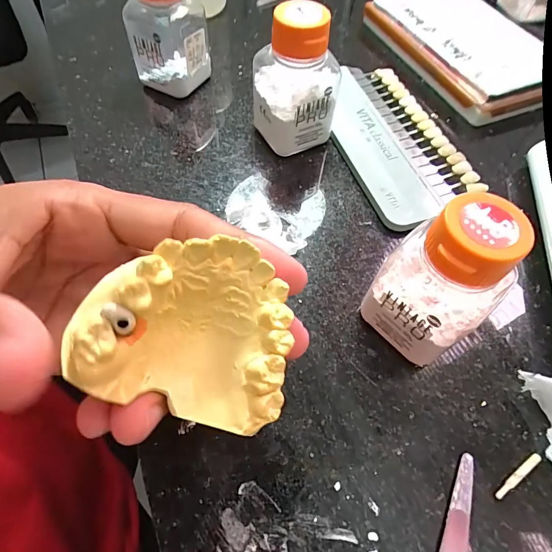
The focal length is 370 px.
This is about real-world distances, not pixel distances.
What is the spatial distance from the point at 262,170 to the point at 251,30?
15.7 cm

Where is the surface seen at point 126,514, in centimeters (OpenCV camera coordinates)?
(-15.5, 24.6, 37.8)

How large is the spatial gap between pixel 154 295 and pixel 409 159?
19.5 centimetres

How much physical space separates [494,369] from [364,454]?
0.075 metres

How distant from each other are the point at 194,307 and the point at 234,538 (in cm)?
9.0

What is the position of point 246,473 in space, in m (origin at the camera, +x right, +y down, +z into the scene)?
(-0.012, 0.077, 0.143)

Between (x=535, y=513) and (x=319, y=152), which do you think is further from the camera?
(x=319, y=152)

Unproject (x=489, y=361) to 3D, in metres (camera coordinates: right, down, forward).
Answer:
(0.099, 0.040, 0.171)

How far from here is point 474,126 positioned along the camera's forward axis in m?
0.257

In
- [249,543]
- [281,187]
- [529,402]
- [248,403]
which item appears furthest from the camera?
[281,187]

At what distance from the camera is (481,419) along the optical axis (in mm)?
157

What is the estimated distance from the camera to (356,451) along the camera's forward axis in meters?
0.148

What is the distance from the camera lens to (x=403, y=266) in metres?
0.166

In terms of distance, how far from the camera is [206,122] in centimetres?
24.9

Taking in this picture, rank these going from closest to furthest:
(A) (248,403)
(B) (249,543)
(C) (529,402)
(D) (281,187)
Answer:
(A) (248,403), (B) (249,543), (C) (529,402), (D) (281,187)

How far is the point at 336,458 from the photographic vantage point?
0.147 m

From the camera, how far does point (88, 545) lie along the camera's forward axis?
0.325m

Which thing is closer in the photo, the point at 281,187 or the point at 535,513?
the point at 535,513

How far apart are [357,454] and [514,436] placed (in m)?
0.068

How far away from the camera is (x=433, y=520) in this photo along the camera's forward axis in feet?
0.450

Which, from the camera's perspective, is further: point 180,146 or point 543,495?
point 180,146

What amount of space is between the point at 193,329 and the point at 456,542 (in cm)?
12.3

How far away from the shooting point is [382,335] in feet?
0.552
